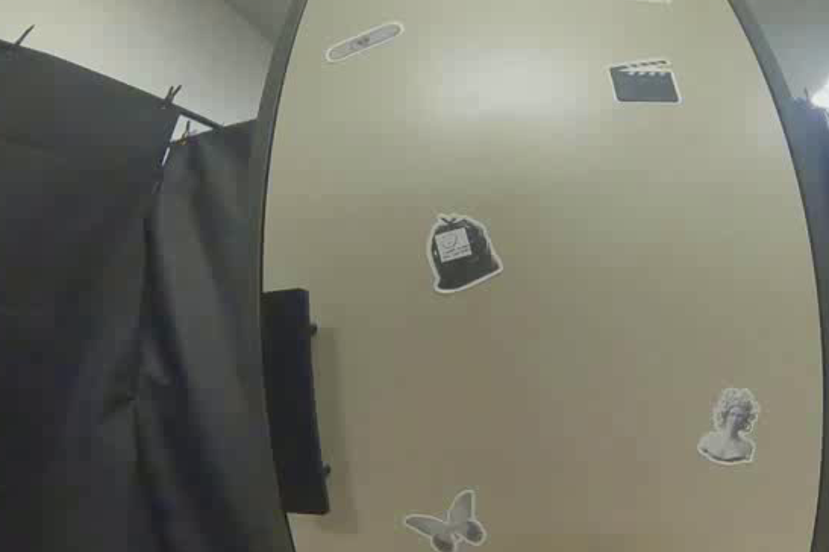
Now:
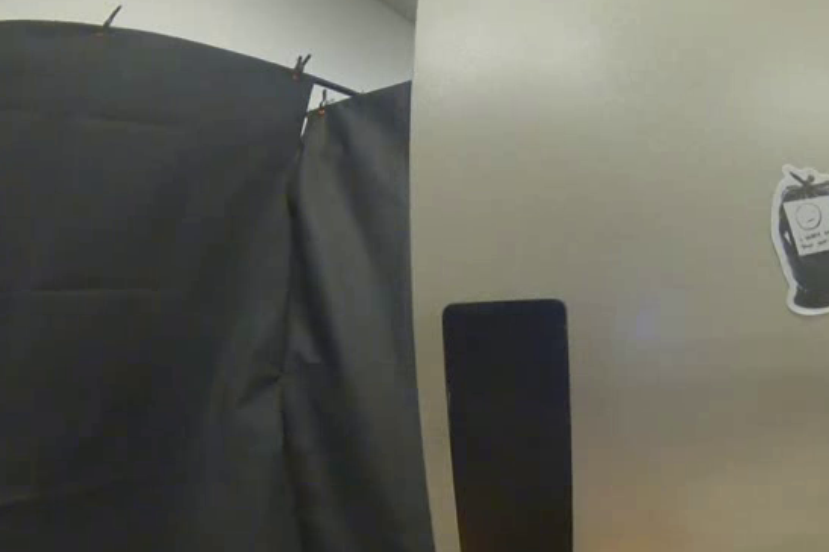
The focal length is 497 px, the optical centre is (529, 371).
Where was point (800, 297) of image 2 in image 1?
[441, 284]
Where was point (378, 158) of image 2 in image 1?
[228, 190]
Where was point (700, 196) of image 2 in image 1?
[395, 225]
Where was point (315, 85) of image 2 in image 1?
[181, 116]
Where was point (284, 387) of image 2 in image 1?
[137, 405]
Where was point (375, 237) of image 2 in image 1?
[219, 265]
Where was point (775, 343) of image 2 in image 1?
[437, 310]
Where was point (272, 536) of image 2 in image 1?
[134, 547]
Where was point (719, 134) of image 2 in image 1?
[412, 185]
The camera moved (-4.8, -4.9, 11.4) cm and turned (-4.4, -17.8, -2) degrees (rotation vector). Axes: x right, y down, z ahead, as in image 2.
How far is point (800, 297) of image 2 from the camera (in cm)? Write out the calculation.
Same point in image 1: (441, 284)
Lens distortion: too large to triangulate
Estimated depth: about 15.2 cm
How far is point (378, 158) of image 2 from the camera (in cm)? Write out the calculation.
Same point in image 1: (228, 190)
Lens distortion: too large to triangulate
Estimated depth: about 102.4 cm
